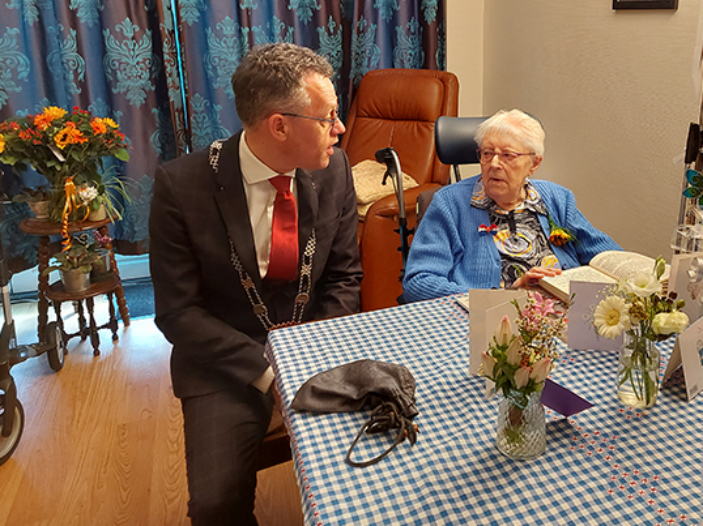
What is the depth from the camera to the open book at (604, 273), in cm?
172.3
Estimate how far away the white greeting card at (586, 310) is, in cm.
131.1
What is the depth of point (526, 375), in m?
0.987
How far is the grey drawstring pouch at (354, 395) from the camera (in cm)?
111.1
